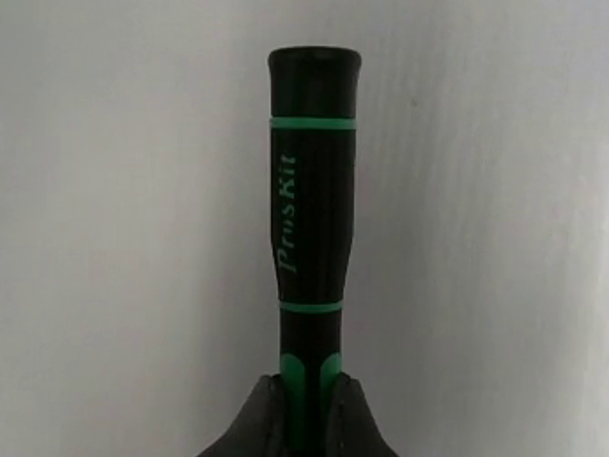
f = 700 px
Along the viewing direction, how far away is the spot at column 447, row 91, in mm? 214
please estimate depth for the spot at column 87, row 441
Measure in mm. 256
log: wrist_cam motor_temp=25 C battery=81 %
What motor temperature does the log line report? The log line reports a motor temperature of 25 C.
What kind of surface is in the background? It is a plain, smooth, pale grey or whitish surface.
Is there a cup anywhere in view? No, there is no cup in view.
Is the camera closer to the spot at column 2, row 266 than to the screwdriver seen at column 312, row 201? No
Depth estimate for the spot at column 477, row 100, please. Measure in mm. 212
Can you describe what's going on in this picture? A black and green handled tool, which looks like a precision screwdriver, lies on a plain pale surface. Its lower end is between the dark fingers of a gripper at the bottom of the view. Nothing else is around it.
